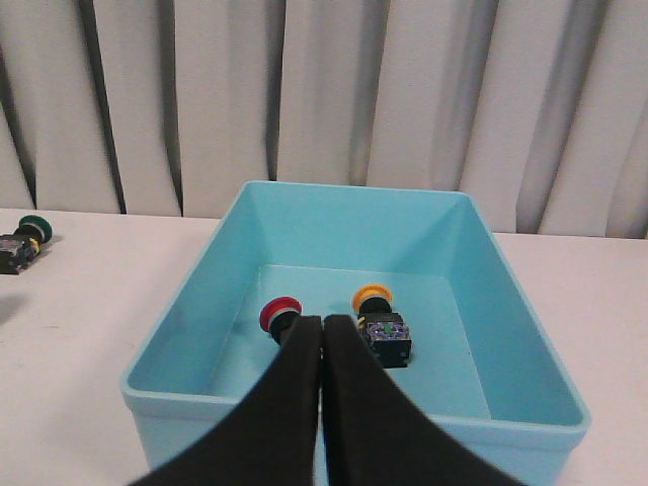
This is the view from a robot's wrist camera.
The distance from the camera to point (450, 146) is 639 mm.
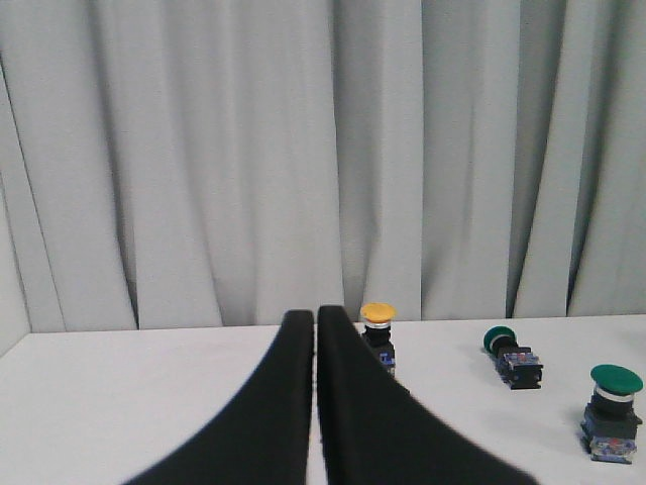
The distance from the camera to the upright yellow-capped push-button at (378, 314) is 538 mm.
